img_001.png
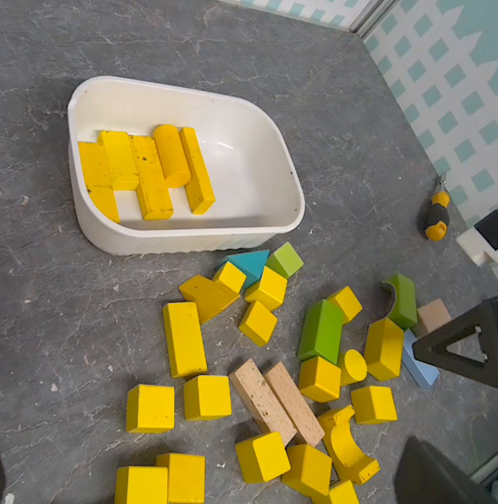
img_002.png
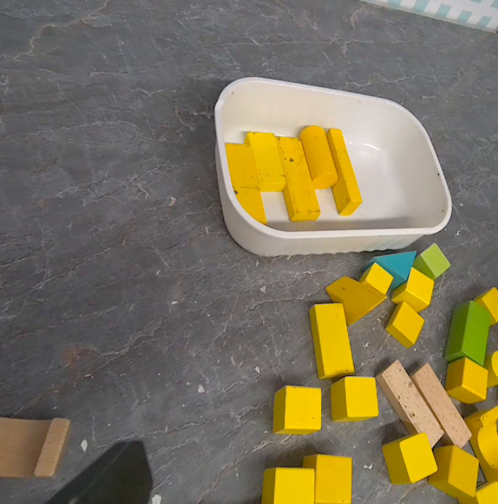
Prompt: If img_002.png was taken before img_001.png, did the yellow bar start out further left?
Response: No.

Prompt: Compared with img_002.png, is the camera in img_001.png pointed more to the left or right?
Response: Right.

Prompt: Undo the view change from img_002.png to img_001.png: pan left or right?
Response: Left.

